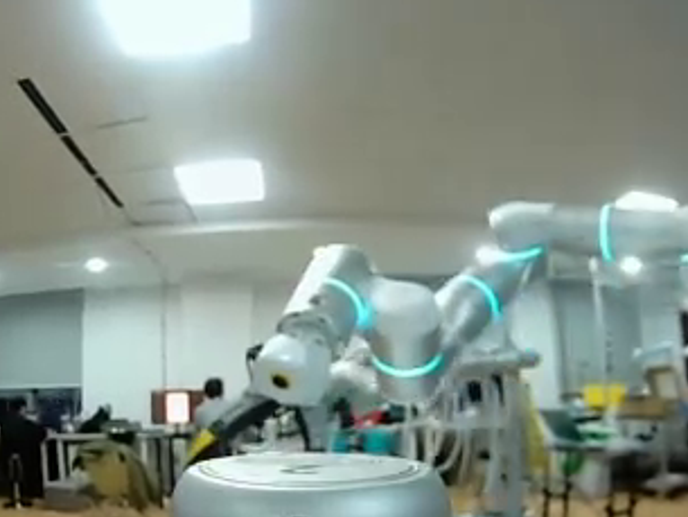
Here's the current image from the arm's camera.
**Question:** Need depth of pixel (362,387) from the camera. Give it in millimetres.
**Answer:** 1739 mm

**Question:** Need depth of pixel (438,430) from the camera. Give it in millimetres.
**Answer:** 4585 mm

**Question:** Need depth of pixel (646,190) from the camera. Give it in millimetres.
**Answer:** 3574 mm

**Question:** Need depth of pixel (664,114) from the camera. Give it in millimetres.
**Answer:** 2486 mm

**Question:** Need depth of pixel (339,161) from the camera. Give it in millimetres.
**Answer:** 3318 mm

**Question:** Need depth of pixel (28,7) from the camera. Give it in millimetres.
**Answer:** 1505 mm

